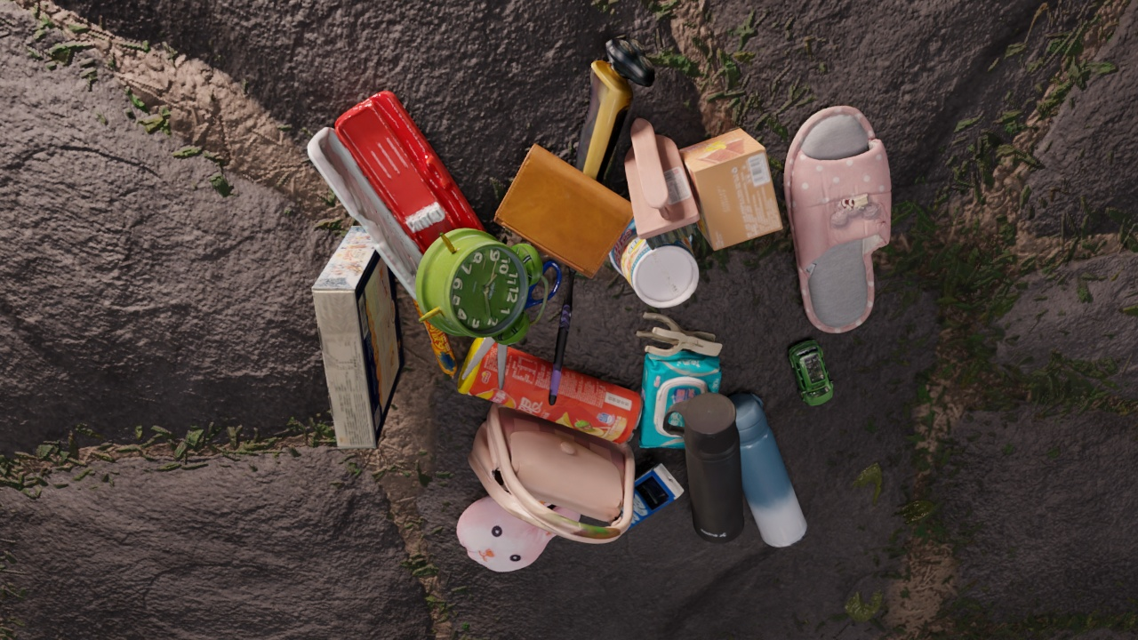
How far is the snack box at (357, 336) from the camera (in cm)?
87.0
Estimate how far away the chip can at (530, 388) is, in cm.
98.2
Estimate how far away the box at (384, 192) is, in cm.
85.3
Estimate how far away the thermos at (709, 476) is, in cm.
101.0
